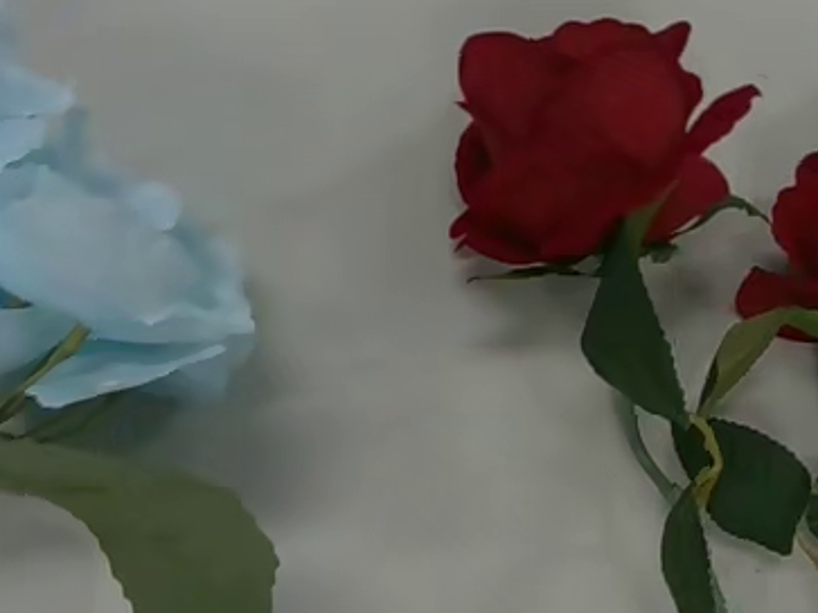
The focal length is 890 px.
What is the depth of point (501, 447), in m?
0.281
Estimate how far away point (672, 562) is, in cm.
24.8
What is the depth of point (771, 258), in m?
0.306
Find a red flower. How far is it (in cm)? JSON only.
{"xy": [548, 149], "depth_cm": 23.1}
